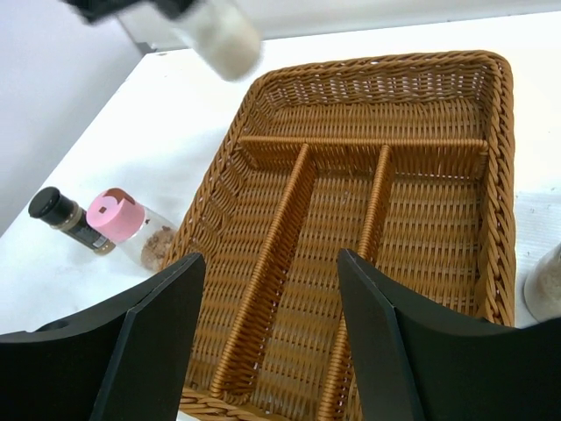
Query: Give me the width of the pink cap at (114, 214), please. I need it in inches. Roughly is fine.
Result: 2
